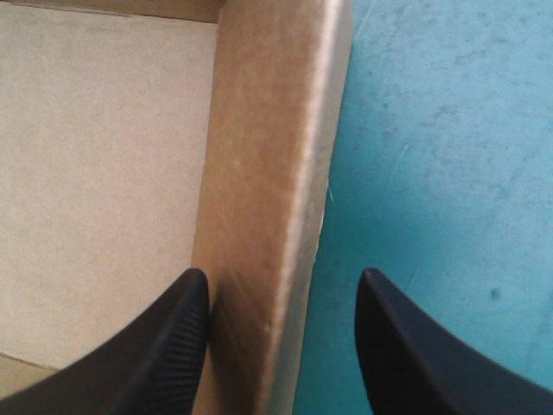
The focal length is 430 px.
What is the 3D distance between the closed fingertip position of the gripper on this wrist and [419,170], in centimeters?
8.5

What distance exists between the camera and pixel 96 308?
211 mm

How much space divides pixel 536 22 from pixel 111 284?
212 mm

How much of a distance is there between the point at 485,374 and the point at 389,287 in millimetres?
36

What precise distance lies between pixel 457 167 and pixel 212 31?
116 millimetres

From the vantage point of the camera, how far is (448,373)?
0.232 feet

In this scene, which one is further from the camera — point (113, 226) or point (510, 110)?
point (113, 226)

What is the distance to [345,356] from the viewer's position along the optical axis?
0.612 ft

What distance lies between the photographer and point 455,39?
6.53 inches

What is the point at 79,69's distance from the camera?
19.9 centimetres

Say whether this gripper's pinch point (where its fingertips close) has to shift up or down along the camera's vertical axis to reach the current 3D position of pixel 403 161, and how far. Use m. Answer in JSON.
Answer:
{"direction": "up", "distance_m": 0.043}

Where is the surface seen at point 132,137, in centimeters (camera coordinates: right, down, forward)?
(-6.6, -2.3, 19.8)

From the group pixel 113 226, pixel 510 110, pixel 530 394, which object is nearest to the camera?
pixel 530 394

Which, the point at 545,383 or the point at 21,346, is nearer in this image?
the point at 545,383

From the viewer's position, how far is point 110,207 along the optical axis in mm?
204

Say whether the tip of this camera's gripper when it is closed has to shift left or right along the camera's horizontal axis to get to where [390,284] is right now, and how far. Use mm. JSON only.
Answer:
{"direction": "right", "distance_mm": 28}

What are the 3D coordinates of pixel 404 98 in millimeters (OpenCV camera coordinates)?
(52, -35, 172)

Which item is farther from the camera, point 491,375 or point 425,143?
point 425,143

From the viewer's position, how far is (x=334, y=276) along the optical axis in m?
0.184

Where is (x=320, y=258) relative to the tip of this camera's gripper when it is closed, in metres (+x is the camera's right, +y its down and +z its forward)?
(0.018, -0.001, 0.063)

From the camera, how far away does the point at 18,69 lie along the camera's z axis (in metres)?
0.206

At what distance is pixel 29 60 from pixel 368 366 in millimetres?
200

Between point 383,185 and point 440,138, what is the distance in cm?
2.9

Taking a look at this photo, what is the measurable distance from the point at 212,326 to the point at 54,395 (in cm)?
7.1

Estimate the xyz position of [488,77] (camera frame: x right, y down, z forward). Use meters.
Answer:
(0.081, -0.042, 0.165)

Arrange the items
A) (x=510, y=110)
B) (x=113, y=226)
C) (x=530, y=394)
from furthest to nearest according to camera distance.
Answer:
(x=113, y=226)
(x=510, y=110)
(x=530, y=394)

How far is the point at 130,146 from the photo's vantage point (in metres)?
0.199
